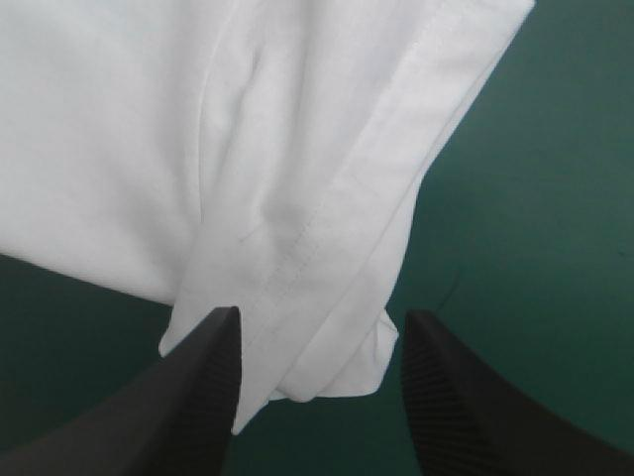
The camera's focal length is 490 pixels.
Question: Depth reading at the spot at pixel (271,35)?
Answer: 16.3cm.

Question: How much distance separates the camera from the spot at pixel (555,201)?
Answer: 17.3cm.

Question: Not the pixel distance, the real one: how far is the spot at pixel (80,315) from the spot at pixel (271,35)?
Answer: 12.8cm.

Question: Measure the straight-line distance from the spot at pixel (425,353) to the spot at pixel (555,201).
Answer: 10.1cm.

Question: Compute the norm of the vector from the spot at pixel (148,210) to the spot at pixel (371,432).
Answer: 12.4cm.

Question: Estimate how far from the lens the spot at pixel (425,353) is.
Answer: 10.0cm.

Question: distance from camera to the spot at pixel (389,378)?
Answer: 19.3cm.

